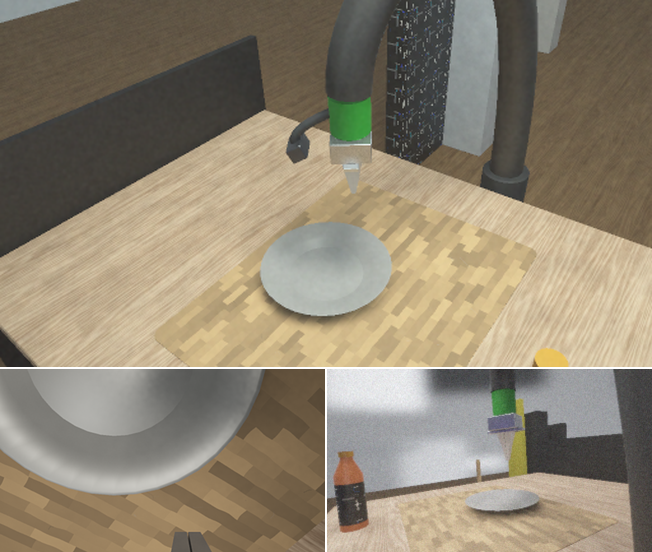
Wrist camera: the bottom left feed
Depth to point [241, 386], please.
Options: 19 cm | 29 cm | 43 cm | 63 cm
19 cm
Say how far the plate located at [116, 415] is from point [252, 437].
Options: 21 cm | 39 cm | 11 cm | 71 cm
11 cm
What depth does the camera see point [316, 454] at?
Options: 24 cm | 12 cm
24 cm
